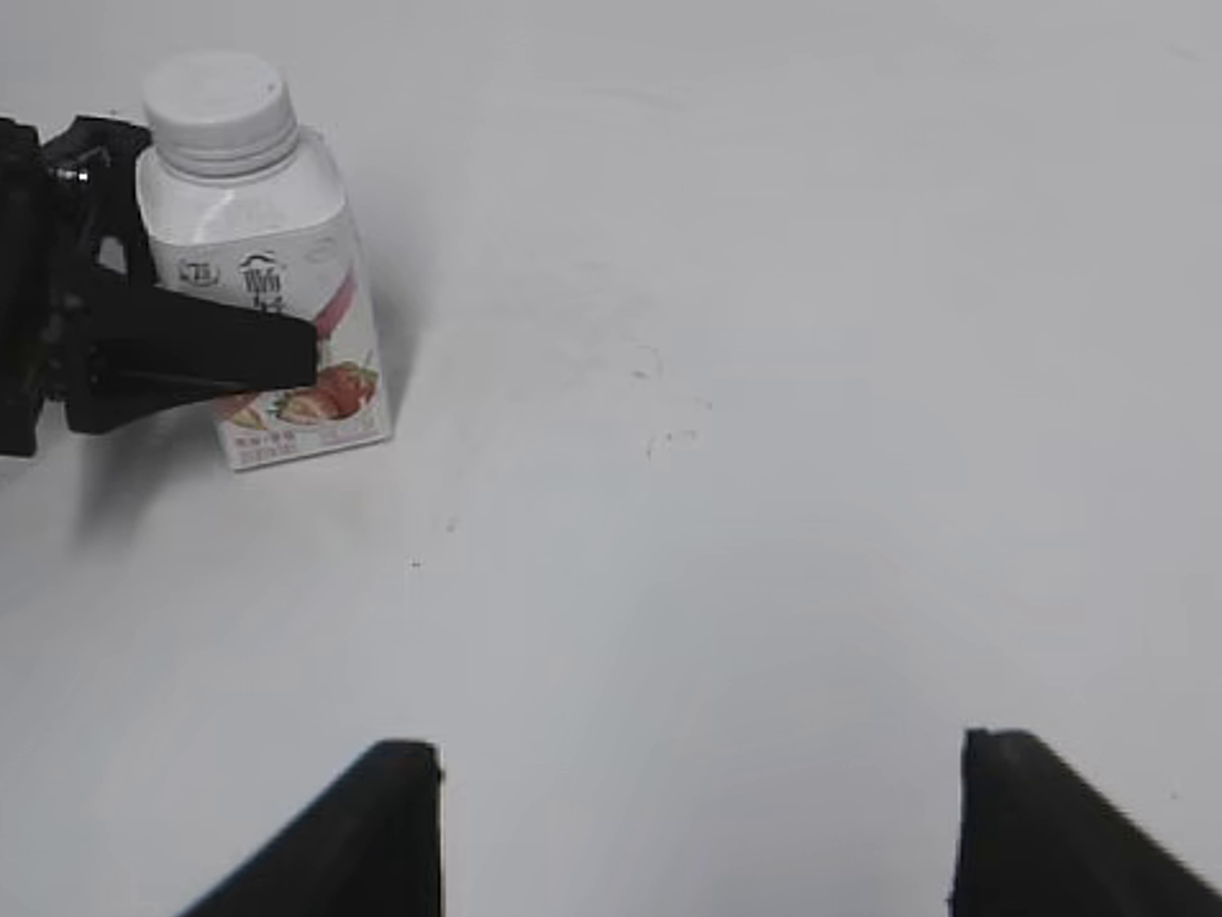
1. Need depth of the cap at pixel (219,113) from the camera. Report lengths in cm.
33.4cm
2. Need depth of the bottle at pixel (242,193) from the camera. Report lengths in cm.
34.6cm
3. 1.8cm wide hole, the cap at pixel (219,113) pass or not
nope
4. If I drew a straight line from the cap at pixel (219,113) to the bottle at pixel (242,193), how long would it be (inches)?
0.8in
